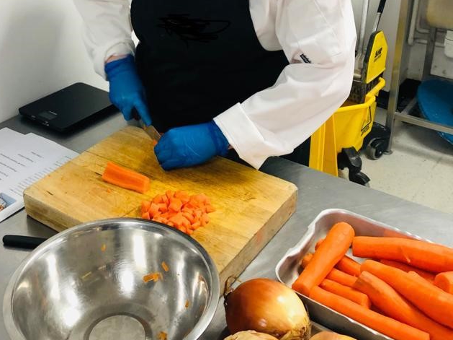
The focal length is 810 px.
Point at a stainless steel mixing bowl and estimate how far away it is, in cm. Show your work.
Location: (111, 299)
Endpoints: (4, 320), (217, 280)
Span in pixels = sqrt((217 - 4)^2 + (320 - 280)^2) = 217 px
Actual span: about 30.0 cm
Depth = focal length * actual span / span in pixels = 810 * 30.0 / 217 = 112.0 cm
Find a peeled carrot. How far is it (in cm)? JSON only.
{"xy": [374, 320], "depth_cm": 105.5}
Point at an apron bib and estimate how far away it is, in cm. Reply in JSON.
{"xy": [202, 41], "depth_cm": 137.9}
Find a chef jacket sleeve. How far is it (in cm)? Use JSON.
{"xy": [305, 53], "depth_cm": 125.9}
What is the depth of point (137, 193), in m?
1.30
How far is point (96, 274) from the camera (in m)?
1.17
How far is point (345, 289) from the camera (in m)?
1.10
